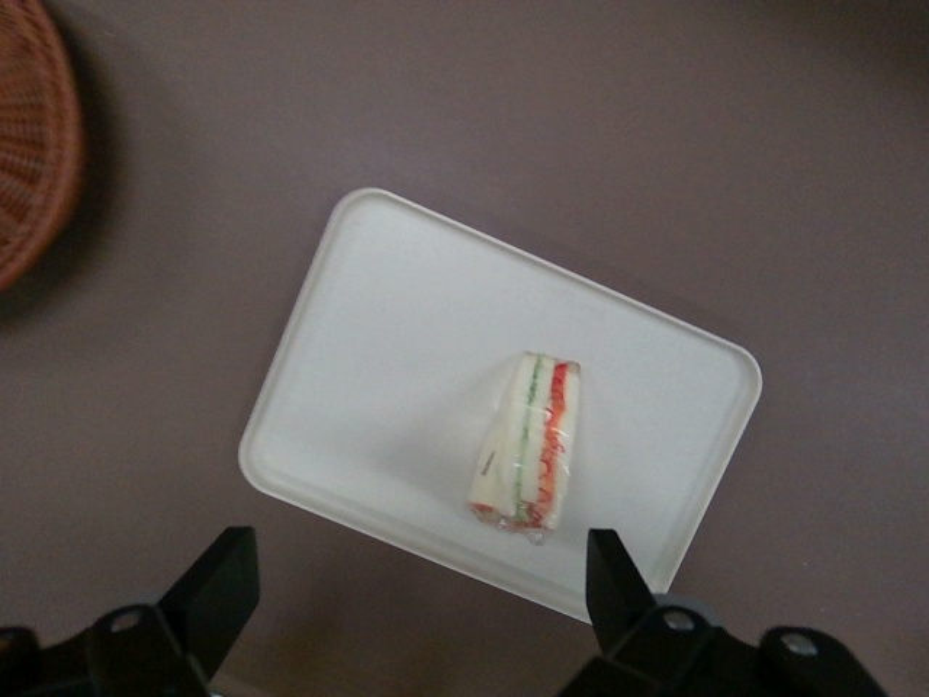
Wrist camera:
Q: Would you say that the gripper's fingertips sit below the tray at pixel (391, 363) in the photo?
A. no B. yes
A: B
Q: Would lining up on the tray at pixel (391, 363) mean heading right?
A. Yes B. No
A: B
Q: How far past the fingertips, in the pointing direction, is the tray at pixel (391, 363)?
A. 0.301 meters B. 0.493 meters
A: A
